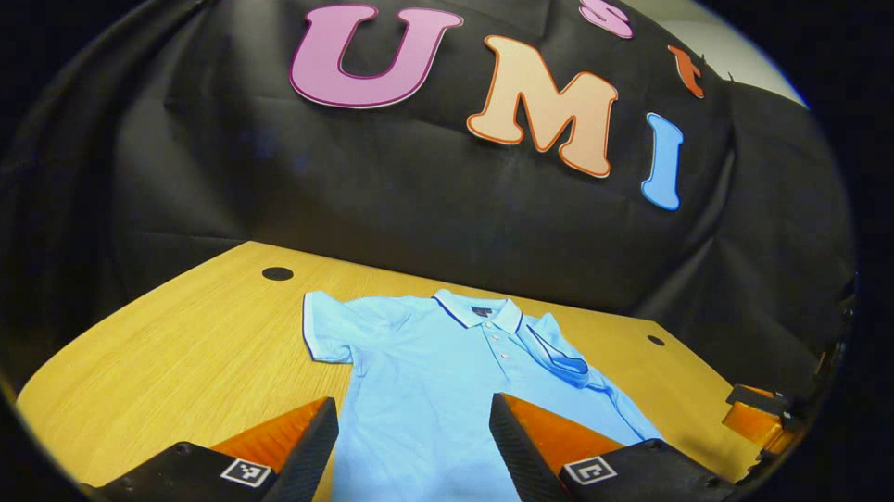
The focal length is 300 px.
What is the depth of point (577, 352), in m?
0.403
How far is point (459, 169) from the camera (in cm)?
51.0
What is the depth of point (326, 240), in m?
0.569
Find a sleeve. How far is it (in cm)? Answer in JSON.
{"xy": [344, 327], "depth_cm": 35.5}
